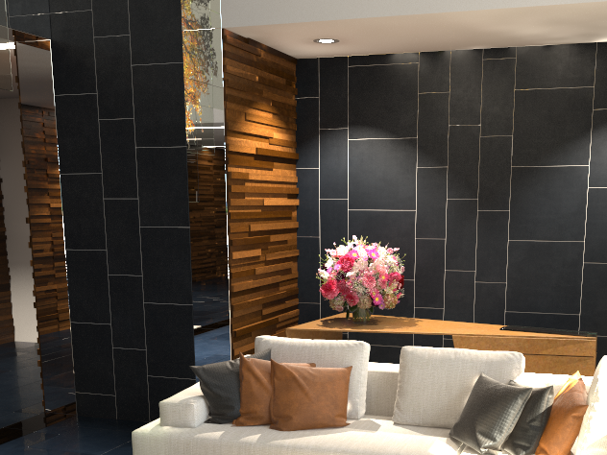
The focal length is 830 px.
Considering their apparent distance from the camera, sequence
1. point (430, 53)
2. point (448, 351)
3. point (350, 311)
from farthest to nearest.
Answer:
point (430, 53)
point (350, 311)
point (448, 351)

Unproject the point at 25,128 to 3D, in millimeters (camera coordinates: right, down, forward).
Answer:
(-2071, -710, 6567)

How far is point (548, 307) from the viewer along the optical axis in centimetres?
643

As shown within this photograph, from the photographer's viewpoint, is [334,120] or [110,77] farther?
[334,120]

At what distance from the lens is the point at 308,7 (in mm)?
5720

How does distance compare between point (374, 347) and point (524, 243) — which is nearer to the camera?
point (524, 243)

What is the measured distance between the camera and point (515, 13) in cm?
541

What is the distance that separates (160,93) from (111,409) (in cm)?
239

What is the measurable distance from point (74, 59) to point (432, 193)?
9.34 feet

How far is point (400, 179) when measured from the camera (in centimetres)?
685

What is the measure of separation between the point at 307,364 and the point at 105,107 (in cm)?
266

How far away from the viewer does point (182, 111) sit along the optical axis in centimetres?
608

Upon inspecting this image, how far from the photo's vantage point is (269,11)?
5.82 metres

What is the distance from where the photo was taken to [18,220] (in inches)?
397

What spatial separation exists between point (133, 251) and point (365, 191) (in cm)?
195

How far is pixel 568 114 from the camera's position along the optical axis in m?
6.37

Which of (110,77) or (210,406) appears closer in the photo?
(210,406)

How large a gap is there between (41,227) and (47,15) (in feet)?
4.95

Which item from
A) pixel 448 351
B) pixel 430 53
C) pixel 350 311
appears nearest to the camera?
pixel 448 351

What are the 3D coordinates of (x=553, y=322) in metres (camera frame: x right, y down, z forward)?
(1.97, 0.73, 6.42)

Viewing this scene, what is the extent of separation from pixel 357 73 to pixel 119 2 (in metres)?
1.88

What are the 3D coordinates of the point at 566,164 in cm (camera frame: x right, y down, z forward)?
(199, -47, 638)

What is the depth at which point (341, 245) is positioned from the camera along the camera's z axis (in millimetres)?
6379
